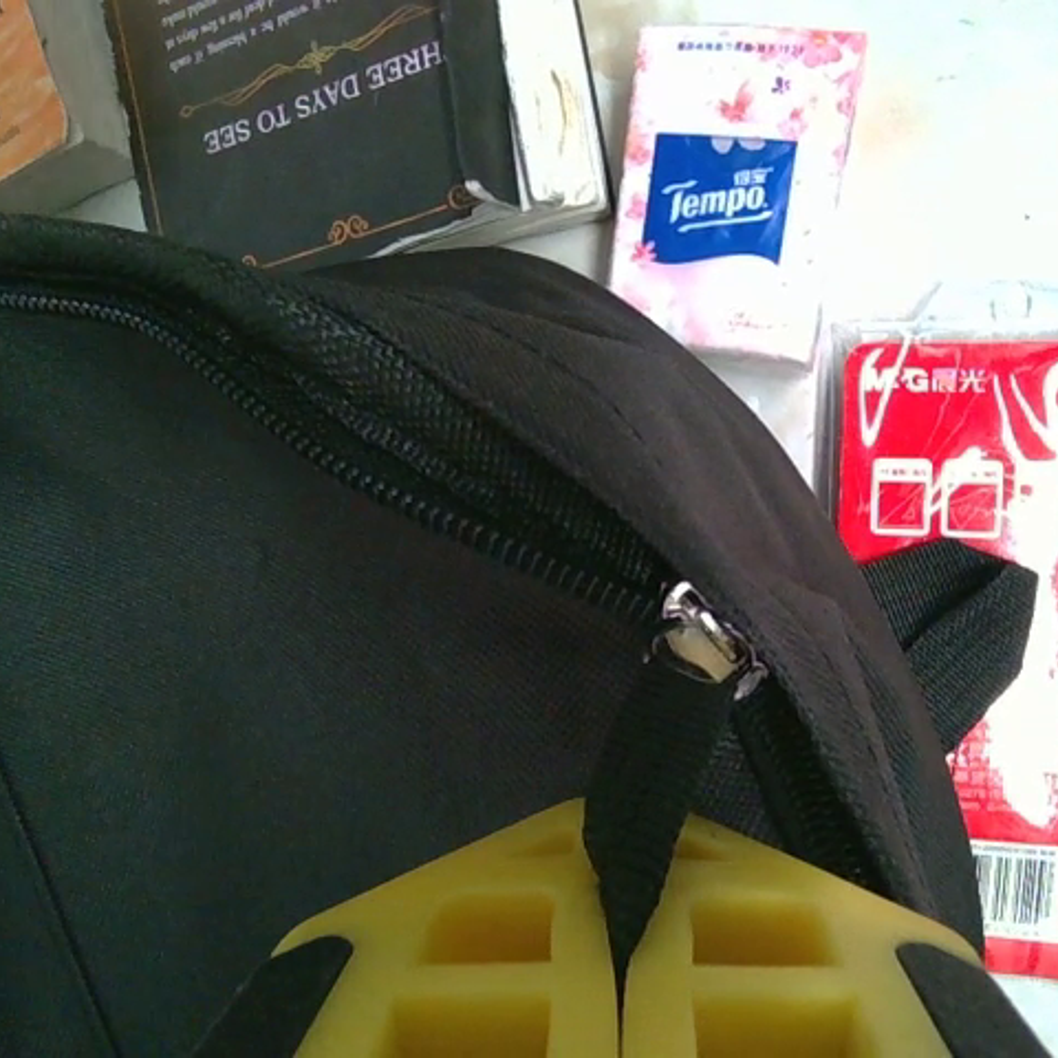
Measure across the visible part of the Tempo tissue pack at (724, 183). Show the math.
True size ≈ 5.0 cm
Edge pixels: (623, 169), (837, 200)
Apparent size = √((837 − 623)² + (200 − 169)²) = 216 px
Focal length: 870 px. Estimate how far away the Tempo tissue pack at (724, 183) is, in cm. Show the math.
Distance from the camera = focal length × true size ÷ apparent size = 870 × 5.0 ÷ 216 = 20.1 cm
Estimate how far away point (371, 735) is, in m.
0.174
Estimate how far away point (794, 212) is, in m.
0.194
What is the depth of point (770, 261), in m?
0.196
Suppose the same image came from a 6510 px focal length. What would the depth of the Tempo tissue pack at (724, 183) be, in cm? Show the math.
Distance from the camera = focal length × true size ÷ apparent size = 6510 × 5.0 ÷ 216 = 150.7 cm
